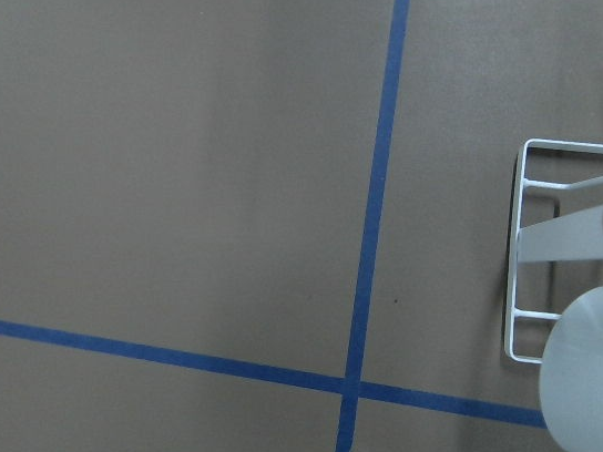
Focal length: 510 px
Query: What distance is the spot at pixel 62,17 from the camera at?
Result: 37.9 cm
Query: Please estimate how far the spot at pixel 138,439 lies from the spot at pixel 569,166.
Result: 32.4 cm
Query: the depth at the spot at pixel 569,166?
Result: 31.1 cm
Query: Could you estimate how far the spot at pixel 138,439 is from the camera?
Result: 34.0 cm
